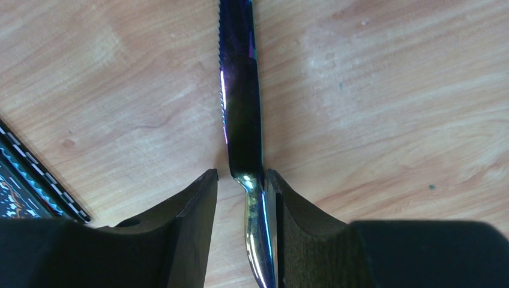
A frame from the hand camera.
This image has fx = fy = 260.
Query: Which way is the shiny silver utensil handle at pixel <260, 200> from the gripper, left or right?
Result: right
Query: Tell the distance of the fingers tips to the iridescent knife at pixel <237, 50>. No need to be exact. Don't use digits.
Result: seven centimetres
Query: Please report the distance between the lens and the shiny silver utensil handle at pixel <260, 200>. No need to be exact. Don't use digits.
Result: fifteen centimetres
